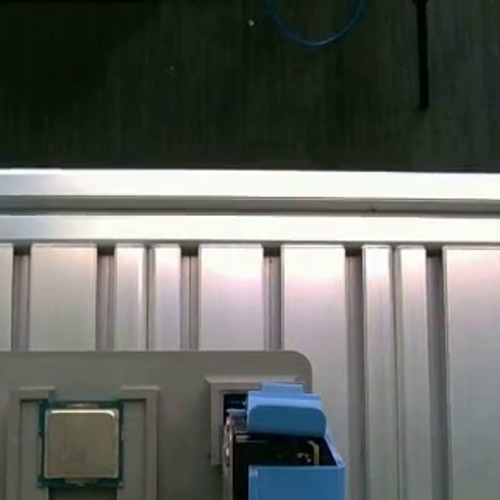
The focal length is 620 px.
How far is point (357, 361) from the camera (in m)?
0.297
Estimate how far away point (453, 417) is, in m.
0.295
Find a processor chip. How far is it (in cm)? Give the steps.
Pixel: (82, 433)
Edges: (79, 484), (81, 403)
Size in pixels = √((81 − 79)² + (484 − 403)²) = 81 px
Physical size ≈ 3.5 cm
Depth = focal length × physical size ÷ size in pixels = 620 × 3.5 ÷ 81 = 26.8 cm
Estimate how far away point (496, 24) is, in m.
1.196
